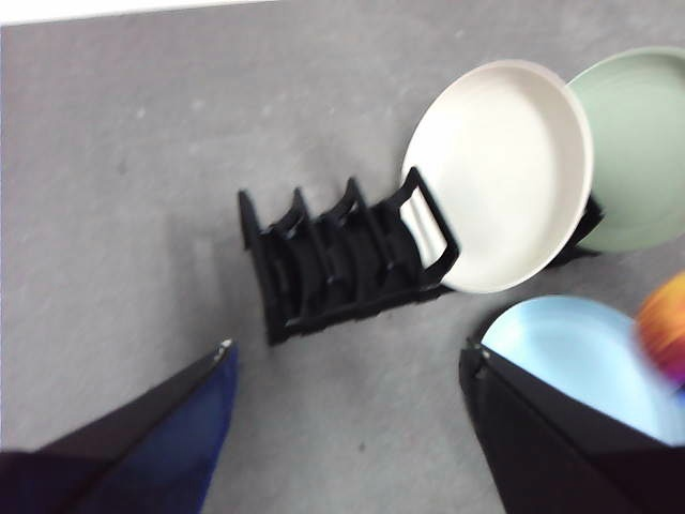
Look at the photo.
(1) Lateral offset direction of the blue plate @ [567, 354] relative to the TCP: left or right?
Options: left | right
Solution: right
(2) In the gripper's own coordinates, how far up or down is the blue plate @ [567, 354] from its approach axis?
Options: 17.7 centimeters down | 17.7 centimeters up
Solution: 17.7 centimeters down
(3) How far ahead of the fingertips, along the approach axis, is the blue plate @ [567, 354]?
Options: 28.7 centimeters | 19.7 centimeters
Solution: 28.7 centimeters
